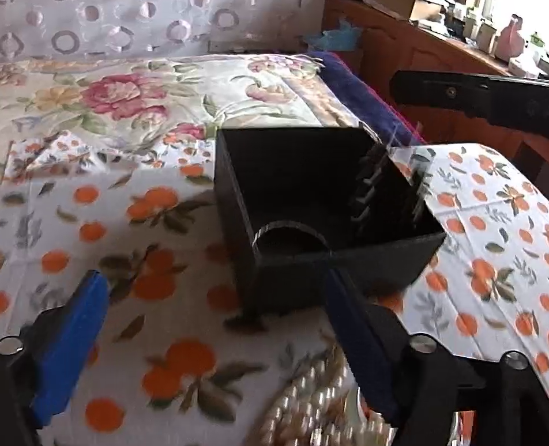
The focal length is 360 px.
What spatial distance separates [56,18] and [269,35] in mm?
1264

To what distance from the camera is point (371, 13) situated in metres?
1.642

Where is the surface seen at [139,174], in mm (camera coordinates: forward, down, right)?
(286, -40, -115)

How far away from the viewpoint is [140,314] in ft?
0.650

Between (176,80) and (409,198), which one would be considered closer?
(409,198)

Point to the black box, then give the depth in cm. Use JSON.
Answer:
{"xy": [333, 257], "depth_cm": 18.2}

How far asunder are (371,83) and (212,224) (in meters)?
1.821

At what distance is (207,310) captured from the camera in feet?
0.691

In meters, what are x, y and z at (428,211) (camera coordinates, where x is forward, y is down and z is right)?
(0.224, -0.005, 0.104)

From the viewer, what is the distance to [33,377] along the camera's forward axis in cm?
6.3

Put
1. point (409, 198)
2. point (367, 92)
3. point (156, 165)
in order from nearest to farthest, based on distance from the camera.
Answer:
point (409, 198) < point (156, 165) < point (367, 92)

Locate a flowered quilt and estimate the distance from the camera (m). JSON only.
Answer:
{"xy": [131, 94], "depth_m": 0.947}

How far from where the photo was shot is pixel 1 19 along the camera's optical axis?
4.029ft

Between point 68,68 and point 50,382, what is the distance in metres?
1.305

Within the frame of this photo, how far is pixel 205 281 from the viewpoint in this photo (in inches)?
8.86

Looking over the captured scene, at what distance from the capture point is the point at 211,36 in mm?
1856

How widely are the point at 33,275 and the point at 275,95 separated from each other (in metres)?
0.989

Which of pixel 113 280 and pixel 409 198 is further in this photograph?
pixel 409 198

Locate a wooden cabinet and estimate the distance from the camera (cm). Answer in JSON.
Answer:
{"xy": [420, 48], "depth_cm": 144.3}

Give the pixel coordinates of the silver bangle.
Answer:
[290,237]

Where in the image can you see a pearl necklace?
[310,424]

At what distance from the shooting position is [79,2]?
1.392 m
